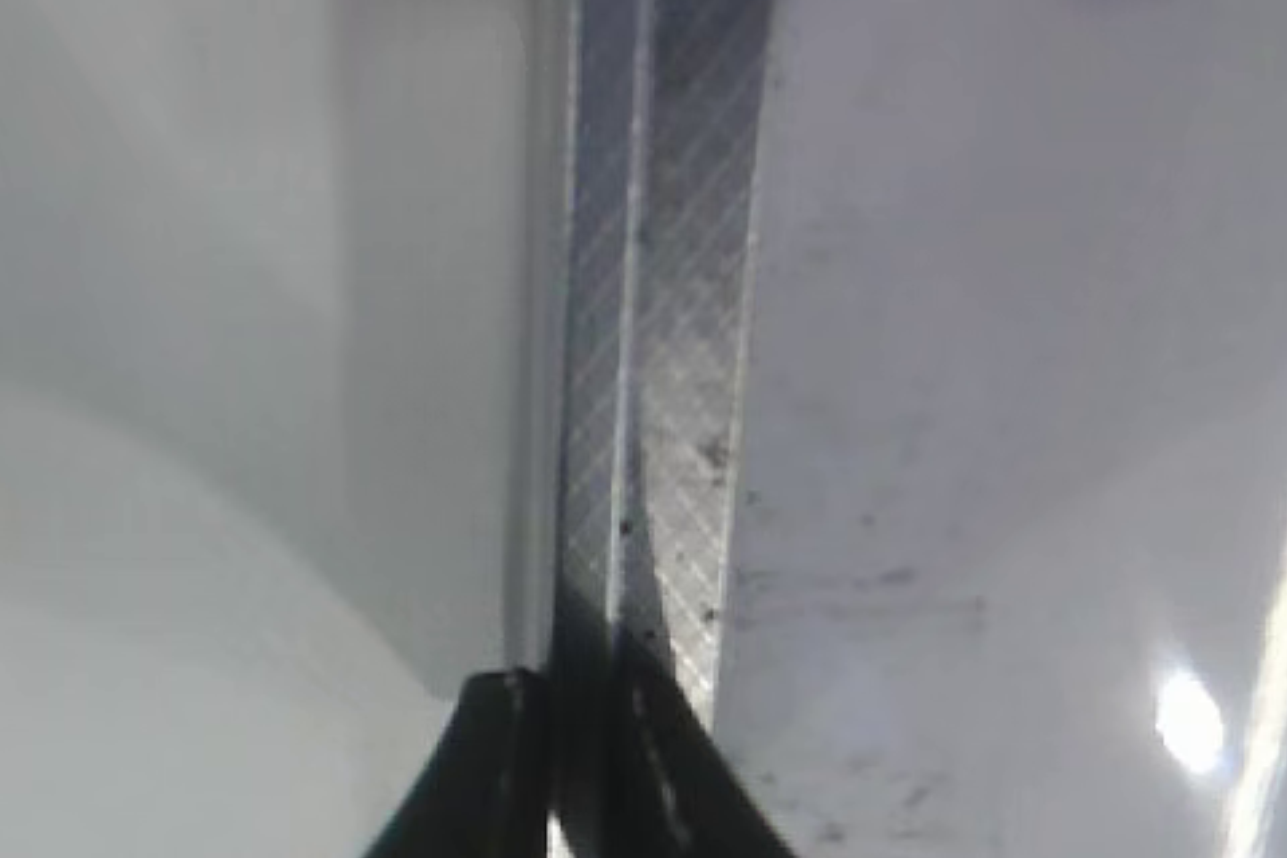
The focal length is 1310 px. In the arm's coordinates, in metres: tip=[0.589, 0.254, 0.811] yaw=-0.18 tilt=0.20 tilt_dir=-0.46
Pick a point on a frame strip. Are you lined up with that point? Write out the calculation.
Frame strip: at (668, 226)
Spot straight below the gripper: (557, 721)
Gap right in the image ≈ 0.008 m
Gap up in the image ≈ 0.048 m
Image right, in the arm's axes = (cos(yaw), sin(yaw)) = (cos(-0.18), sin(-0.18)) = (0.984, -0.179)
Image up, in the arm's axes = (-sin(yaw), cos(yaw)) = (0.179, 0.984)
Move = gap right × image right + gap up × image up = 0.008 × (0.984, -0.179) + 0.048 × (0.179, 0.984) = (0.016, 0.046) m
New position = tip + move = (0.589, 0.254) + (0.016, 0.046) = (0.605, 0.300) m
Length of the move = √(0.016² + 0.046²) = 0.049 m
Lined up (within 0.02 m)? 0.049 ≥ 0.02, so no
